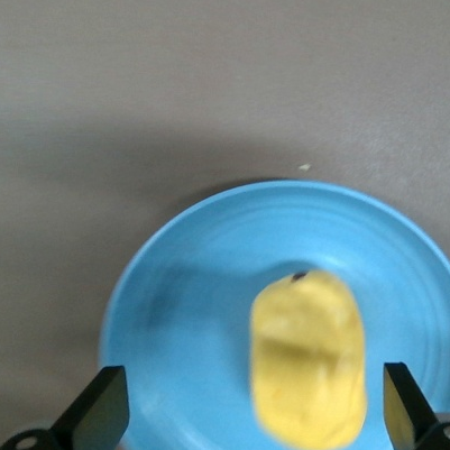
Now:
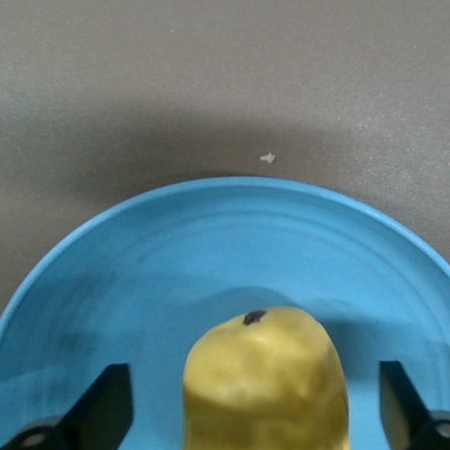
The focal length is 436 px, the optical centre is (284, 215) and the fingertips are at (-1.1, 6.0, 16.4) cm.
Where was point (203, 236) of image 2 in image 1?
[257, 222]
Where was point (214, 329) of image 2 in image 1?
[270, 286]
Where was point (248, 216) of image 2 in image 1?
[290, 208]
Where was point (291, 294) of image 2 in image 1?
[322, 265]
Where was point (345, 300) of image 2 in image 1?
[361, 270]
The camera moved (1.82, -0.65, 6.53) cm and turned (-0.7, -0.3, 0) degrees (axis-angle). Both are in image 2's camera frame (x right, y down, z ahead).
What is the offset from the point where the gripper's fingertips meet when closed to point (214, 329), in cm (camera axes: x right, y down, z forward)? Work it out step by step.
Match in image 1: (270, 286)
Lens distortion: small
With the camera's turn undone = (270, 286) rotated by (0.7, 0.3, 0) degrees = (272, 281)
Disparity in x = 272 − 214 = 58 px
Pixels from centre = 272 − 284 = -12 px
Depth = (focal length × move right − pixels from centre × move ahead) ÷ disparity = (436 × 1.82 − (-12) × 6.53) ÷ 58 = (793.52 − (-78.36)) ÷ 58 = 871.88 ÷ 58 = 15.0 cm
Right of the camera = (x − centre x) × depth ÷ focal length = (214 − 284) × 15.0 ÷ 436 = -2.4 cm
Down from the camera = (y − centre y) × depth ÷ focal length = (329 − 215) × 15.0 ÷ 436 = 3.9 cm
Offset = (right, down, depth) − fingertips = (-2.4, 3.9, 15.0) − (-1.1, 6.0, 16.4) = (-1.3, -2.1, -1.4) cm
Would the fingertips close on that exact spot? no
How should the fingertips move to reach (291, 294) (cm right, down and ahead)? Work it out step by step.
Match in image 1: (322, 265)
Lens distortion: small
With the camera's turn undone = (322, 265) rotated by (0.7, 0.3, 0) degrees = (324, 260)
Disparity in y = 260 − 294 = -34 px
Pixels from centre = 260 − 215 = 45 px
Depth = (focal length × move down − pixels from centre × move ahead) ÷ disparity = (436 × (-0.65) − 45 × 6.53) ÷ (-34) = (-283.4 − 293.85) ÷ (-34) = -577.25 ÷ (-34) = 17.0 cm
Right of the camera = (x − centre x) × depth ÷ focal length = (291 − 284) × 17.0 ÷ 436 = 0.3 cm
Down from the camera = (y − centre y) × depth ÷ focal length = (294 − 215) × 17.0 ÷ 436 = 3.1 cm
Offset = (right, down, depth) − fingertips = (0.3, 3.1, 17.0) − (-1.1, 6.0, 16.4) = (1.4, -2.9, 0.6) cm
Would the fingertips close on that exact spot? no
